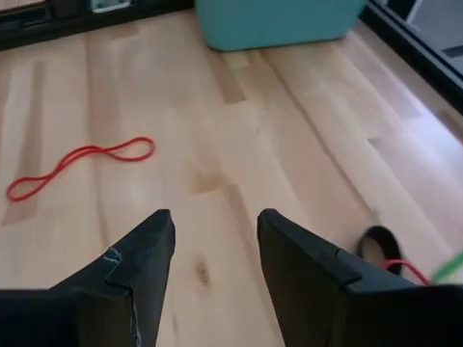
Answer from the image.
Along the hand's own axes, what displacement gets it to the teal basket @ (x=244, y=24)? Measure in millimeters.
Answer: Shift 48 millimeters right, 86 millimeters up and 284 millimeters forward.
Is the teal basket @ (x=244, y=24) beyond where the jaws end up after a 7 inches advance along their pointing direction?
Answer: Yes.
